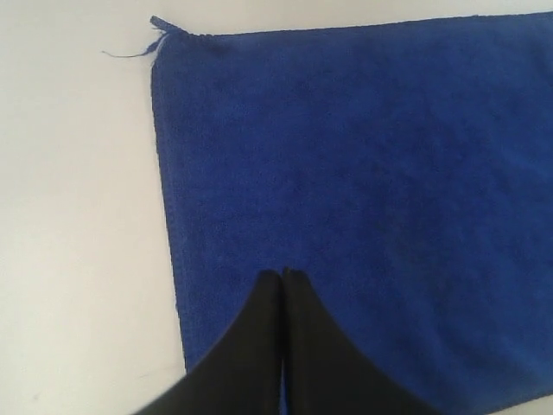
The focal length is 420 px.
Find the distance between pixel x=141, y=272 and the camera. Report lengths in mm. About 265 mm.
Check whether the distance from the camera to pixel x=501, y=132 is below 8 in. No.
